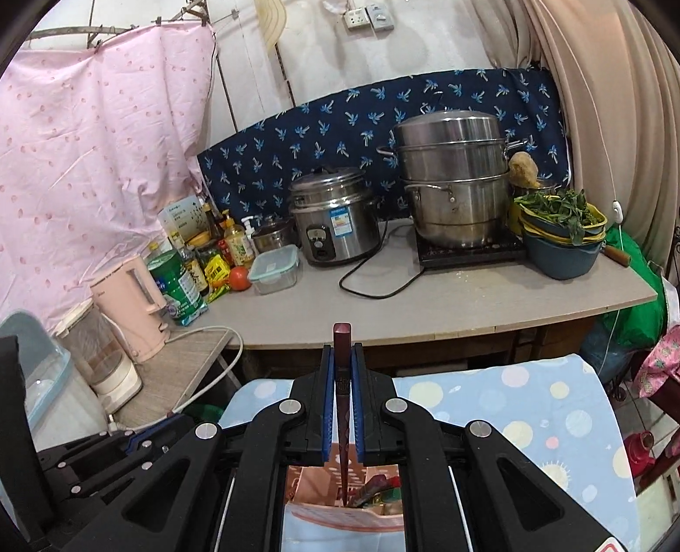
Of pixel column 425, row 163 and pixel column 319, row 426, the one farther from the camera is pixel column 425, row 163.
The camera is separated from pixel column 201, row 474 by four centimetres.
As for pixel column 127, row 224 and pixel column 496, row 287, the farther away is pixel column 127, row 224.
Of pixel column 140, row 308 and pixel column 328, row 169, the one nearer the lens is pixel column 140, row 308.
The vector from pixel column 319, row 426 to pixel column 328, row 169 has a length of seventy-seven centimetres.
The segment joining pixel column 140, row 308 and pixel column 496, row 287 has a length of eighty-four centimetres.
